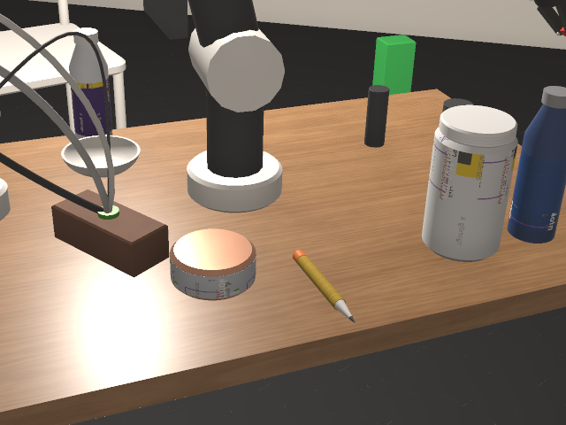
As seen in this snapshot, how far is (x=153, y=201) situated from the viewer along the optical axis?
39.54 inches

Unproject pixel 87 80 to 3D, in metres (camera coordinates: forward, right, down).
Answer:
(1.082, -0.244, -0.165)

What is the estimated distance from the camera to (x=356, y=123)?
4.008ft

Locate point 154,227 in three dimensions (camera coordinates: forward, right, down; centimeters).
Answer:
(87.1, -12.9, 1.6)

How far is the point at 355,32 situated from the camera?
4.118 m

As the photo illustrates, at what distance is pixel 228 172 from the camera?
984 mm

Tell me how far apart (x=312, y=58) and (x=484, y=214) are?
2969 millimetres

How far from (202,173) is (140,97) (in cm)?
239.8

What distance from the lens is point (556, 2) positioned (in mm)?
1020

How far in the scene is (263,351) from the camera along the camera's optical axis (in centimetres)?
76.9

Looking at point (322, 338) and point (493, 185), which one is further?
point (493, 185)

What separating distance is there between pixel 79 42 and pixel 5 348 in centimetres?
45.0

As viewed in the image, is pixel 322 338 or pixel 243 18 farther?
pixel 243 18

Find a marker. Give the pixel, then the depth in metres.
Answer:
(322, 283), 0.845 metres

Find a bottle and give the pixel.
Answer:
(89, 84)

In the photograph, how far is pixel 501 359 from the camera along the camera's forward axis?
1.994m

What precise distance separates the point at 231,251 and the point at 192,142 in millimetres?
333

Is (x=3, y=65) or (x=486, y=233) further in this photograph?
(x=3, y=65)

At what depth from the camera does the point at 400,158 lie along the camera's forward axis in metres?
1.127
